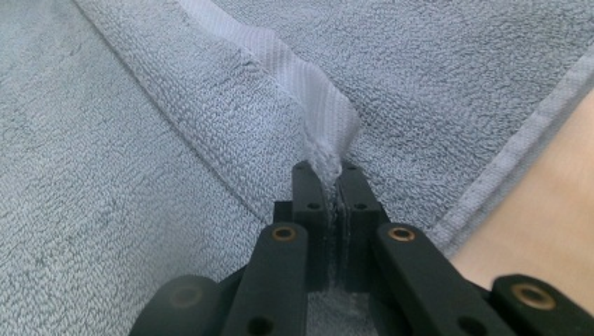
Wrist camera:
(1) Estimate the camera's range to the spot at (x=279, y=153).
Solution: 124 mm, roughly.
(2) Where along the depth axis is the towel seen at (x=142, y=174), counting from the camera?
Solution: 136 mm, roughly.
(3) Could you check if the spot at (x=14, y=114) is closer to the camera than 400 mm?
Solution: Yes.
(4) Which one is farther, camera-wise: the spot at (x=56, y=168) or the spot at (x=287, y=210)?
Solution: I'd go with the spot at (x=56, y=168).
